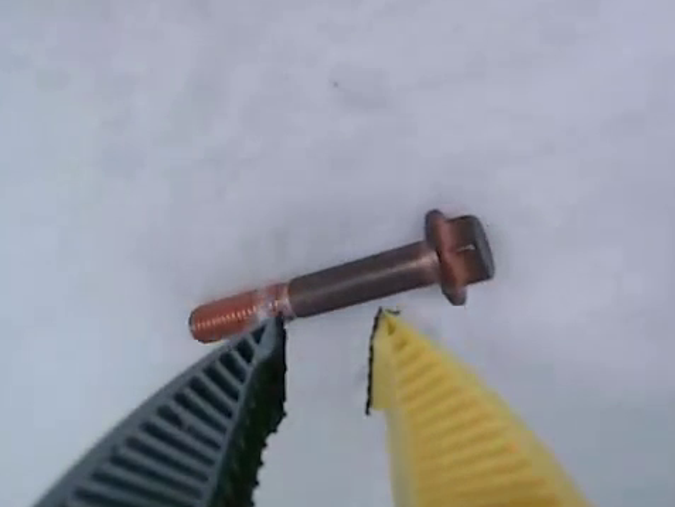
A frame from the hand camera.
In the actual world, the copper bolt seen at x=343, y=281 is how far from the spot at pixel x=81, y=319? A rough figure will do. Around 3 inches, point to point.
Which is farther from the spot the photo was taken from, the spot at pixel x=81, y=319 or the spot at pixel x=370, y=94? the spot at pixel x=81, y=319
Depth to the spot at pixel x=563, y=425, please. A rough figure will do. It's about 7 inches away.
